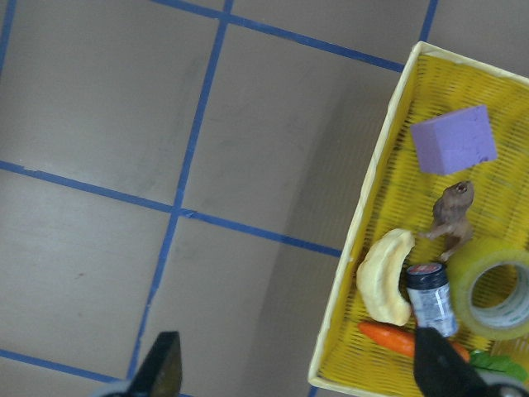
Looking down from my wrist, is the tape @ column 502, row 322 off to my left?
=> No
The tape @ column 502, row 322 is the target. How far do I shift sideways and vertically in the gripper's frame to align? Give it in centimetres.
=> right 26.7 / down 11.8
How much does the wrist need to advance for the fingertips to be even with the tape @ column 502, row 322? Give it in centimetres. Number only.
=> 28.7
